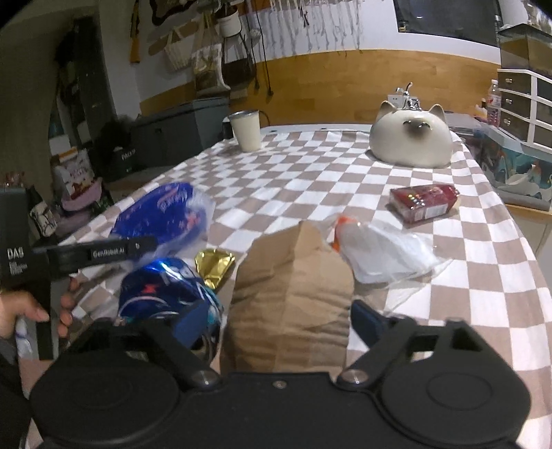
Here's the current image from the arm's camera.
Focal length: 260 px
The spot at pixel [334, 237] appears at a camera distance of 257 mm.
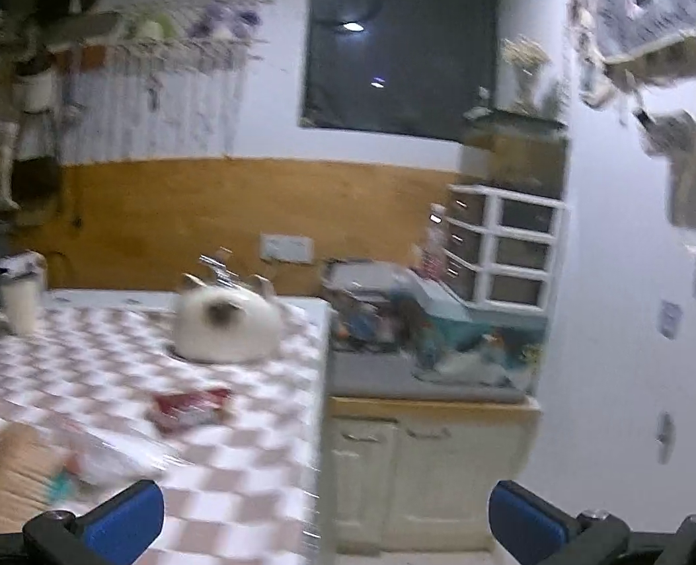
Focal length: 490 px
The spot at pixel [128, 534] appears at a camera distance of 105 mm.
